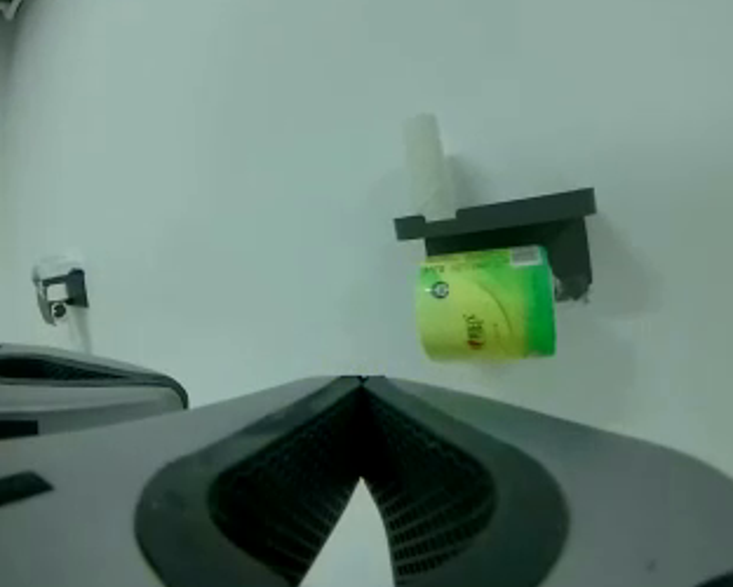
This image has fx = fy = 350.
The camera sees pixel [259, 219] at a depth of 0.488 m.
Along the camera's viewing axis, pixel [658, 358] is 0.303 m out.
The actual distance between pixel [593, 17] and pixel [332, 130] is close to 0.322 m.
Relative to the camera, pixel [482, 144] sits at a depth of 0.332 m.
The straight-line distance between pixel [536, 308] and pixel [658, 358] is 0.192 m.
